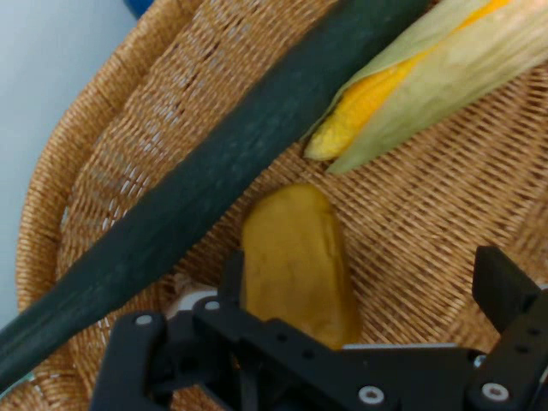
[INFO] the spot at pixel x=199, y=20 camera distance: 312 millimetres
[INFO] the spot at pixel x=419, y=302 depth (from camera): 279 millimetres
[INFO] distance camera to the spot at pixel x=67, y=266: 279 millimetres
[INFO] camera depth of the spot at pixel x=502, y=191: 291 millimetres
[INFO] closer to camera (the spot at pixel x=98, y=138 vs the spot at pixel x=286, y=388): The spot at pixel x=286, y=388
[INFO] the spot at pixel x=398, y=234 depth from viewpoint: 291 millimetres
